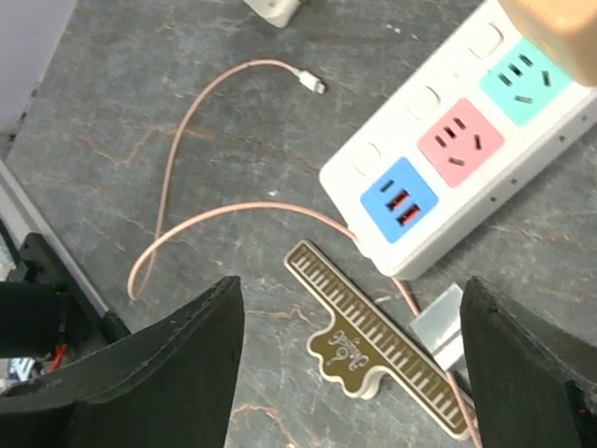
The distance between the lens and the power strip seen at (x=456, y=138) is 255 mm.
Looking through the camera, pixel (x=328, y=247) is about 332 mm away.
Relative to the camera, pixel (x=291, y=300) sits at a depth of 343 mm.
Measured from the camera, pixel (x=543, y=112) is 231 mm away.
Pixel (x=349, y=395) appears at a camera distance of 282 mm.
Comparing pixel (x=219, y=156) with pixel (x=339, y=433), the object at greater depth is pixel (x=219, y=156).
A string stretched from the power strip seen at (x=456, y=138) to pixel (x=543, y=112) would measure 42 mm.
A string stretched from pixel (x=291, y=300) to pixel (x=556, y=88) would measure 198 mm.
